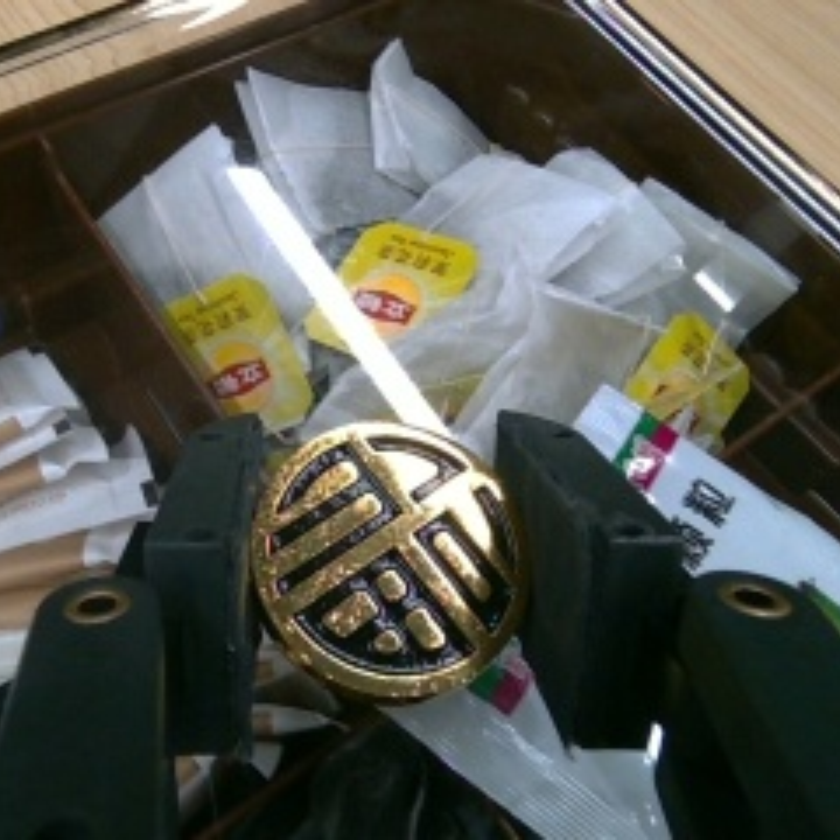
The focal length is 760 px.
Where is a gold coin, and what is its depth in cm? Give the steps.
Pixel: (390, 575)
Opposite edges: (388, 425), (388, 698)
Size in the image = 698 - 425 = 273 px
Actual size ≈ 3.2 cm
Depth = focal length * actual size / size in the image = 760 * 3.2 / 273 = 8.9 cm
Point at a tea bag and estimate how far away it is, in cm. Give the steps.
Pixel: (425, 134)
Opposite edges: (372, 87), (450, 172)
Size in the image = sqrt((450 - 372)^2 + (172 - 87)^2) = 115 px
Actual size ≈ 2.8 cm
Depth = focal length * actual size / size in the image = 760 * 2.8 / 115 = 18.5 cm
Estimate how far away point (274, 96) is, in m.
0.17
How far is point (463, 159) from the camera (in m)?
0.18
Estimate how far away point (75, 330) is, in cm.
18.6
